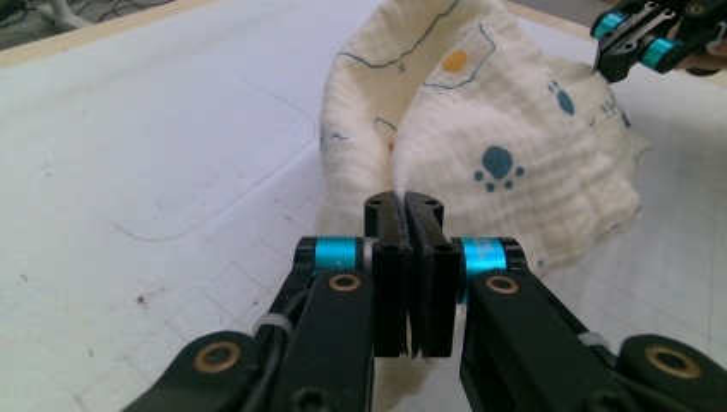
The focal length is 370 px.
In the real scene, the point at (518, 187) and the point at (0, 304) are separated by 0.230 m, point to point.
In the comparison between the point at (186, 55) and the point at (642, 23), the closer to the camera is the point at (642, 23).
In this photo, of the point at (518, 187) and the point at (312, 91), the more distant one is the point at (312, 91).
